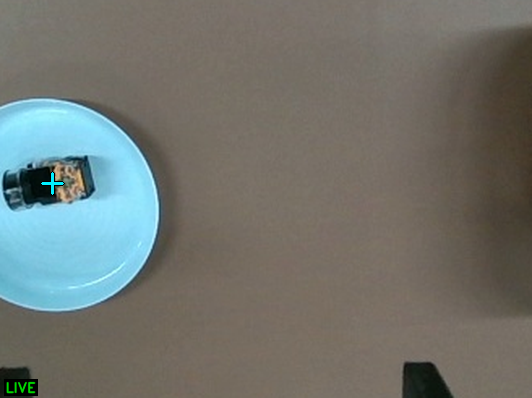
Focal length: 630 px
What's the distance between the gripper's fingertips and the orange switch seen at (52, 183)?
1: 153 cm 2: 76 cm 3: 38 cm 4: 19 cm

3

